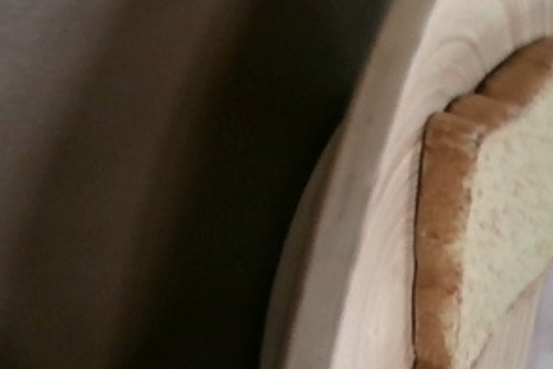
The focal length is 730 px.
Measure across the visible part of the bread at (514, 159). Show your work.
Real size: about 10.9 cm
Endpoints: (475, 362), (537, 42)
Size in the image = sqrt((537 - 475)^2 + (362 - 42)^2) = 326 px
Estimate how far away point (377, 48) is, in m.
0.13
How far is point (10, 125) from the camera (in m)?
0.11
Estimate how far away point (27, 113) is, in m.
0.11
